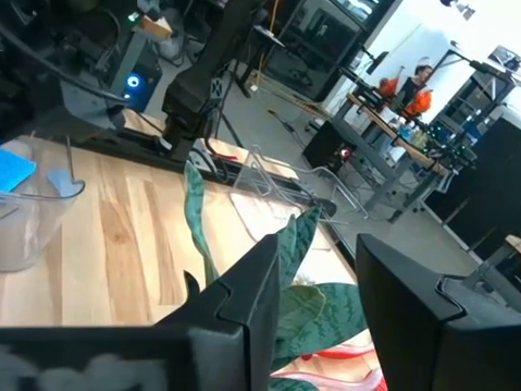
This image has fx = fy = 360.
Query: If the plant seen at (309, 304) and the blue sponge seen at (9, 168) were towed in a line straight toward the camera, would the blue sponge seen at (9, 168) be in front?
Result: no
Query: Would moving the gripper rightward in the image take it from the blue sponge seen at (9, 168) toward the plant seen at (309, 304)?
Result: yes
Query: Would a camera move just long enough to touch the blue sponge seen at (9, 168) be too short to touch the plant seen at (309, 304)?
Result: no
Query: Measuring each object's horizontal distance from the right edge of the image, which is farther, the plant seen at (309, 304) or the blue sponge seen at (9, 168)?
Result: the blue sponge
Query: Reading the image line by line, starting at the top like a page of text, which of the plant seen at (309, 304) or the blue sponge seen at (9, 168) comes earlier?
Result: the blue sponge
